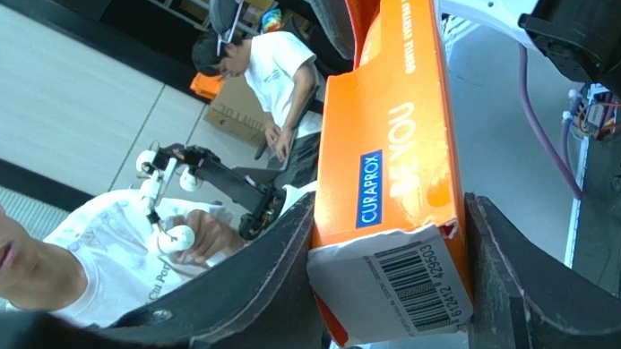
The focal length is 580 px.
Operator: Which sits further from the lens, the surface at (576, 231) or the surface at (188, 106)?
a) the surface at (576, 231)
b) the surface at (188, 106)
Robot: b
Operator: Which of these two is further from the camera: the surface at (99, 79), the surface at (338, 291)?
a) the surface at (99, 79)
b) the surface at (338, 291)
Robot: a
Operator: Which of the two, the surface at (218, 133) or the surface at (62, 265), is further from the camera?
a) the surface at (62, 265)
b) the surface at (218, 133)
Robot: b
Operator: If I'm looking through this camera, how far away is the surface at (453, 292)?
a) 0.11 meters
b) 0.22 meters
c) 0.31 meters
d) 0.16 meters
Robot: a
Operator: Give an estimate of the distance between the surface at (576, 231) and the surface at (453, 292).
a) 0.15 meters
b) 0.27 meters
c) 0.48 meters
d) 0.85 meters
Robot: c
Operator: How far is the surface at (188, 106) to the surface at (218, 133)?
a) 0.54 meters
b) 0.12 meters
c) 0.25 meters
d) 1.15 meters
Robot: c
